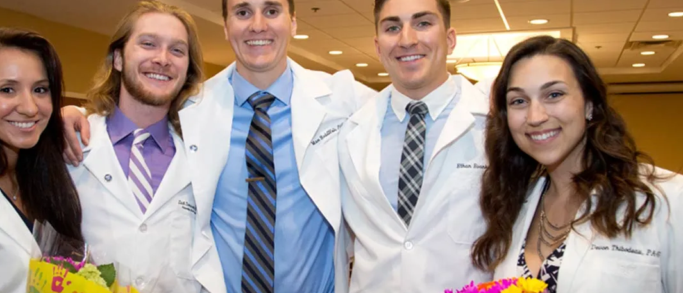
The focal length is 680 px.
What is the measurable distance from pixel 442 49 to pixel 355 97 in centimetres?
45

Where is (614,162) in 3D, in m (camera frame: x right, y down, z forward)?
(0.75, 0.04, 1.92)

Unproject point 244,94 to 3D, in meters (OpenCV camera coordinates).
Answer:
(-0.38, -0.20, 2.65)

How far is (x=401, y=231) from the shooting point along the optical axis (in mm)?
2305

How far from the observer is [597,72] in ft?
6.45

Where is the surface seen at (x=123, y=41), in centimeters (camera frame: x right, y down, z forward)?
(-83, -40, 256)

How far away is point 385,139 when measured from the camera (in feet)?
8.28

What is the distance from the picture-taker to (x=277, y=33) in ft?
8.76

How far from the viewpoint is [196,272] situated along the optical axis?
2.29 meters

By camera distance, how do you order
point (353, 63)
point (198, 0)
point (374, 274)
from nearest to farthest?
point (374, 274) → point (198, 0) → point (353, 63)

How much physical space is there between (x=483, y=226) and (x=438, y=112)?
18.1 inches

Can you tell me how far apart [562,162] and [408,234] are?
0.55 metres

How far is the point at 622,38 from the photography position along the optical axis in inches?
402

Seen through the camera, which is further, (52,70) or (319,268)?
(319,268)

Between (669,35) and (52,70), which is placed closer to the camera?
(52,70)

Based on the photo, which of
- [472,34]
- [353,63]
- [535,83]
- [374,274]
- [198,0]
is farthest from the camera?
[353,63]

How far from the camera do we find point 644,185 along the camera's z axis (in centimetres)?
182

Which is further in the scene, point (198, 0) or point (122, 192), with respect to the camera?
point (198, 0)

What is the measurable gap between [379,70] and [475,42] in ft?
13.7

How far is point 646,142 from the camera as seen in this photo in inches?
633

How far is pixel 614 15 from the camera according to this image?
8.45 meters

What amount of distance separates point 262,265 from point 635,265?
121cm

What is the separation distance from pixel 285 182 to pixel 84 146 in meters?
0.72
